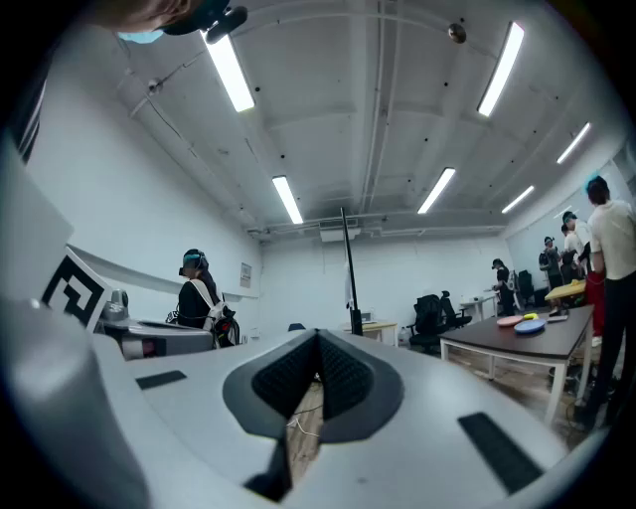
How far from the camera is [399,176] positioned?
2721 millimetres

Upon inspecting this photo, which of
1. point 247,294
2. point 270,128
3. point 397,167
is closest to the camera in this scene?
point 270,128

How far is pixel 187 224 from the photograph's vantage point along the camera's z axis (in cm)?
189.7

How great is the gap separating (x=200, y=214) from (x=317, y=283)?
2.93 metres

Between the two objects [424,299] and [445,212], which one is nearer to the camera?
[424,299]

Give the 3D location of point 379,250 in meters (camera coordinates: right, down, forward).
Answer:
(1.513, -0.135, 3.713)

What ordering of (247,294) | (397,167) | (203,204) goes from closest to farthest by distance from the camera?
(203,204)
(397,167)
(247,294)

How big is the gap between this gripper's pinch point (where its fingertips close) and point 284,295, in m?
3.82

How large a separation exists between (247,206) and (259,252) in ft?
4.88

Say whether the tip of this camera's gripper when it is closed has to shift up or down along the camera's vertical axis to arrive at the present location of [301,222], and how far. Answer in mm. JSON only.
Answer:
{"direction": "up", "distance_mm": 696}

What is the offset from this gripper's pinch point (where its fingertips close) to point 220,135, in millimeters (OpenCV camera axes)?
(-1432, -1771, 1463)

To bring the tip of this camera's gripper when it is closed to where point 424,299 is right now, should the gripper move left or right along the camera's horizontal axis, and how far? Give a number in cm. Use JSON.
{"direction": "right", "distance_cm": 201.0}

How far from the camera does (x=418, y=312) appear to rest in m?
2.39

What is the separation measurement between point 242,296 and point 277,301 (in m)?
0.88

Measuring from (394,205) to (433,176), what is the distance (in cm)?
121.8

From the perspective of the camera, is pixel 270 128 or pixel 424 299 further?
pixel 424 299

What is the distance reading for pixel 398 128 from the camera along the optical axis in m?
1.76

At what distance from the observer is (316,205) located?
11.095 feet

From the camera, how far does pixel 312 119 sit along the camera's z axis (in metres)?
1.62

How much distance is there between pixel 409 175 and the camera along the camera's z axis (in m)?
2.67

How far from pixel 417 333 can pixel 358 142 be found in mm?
3492

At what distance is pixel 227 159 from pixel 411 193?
393.1 centimetres

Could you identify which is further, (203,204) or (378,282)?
(378,282)

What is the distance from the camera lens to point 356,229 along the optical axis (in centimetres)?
333.4

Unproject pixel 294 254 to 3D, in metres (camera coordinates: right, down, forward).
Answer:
(-0.698, -0.007, 4.021)

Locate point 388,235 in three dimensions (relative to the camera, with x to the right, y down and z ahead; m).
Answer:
(1.695, -0.506, 3.554)

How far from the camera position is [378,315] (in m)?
3.21
